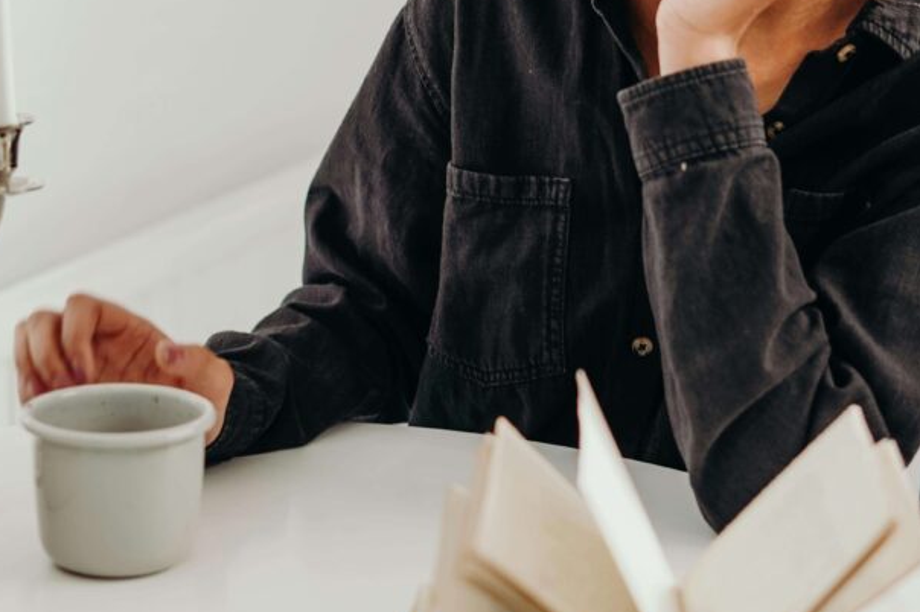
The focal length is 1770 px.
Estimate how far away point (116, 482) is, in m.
0.916
